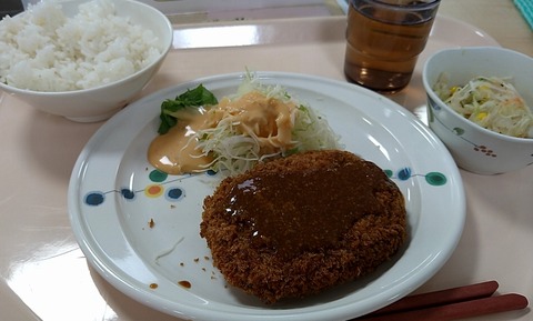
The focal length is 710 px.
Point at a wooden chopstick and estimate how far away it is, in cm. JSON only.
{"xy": [440, 298], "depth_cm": 38.9}
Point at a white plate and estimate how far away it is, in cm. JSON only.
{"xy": [179, 206], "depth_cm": 44.8}
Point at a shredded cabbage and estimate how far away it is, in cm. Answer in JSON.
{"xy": [255, 146], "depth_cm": 47.2}
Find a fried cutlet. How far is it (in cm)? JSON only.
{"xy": [302, 223], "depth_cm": 38.8}
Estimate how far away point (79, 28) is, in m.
0.509
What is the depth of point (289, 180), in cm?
41.2
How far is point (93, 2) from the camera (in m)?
0.532
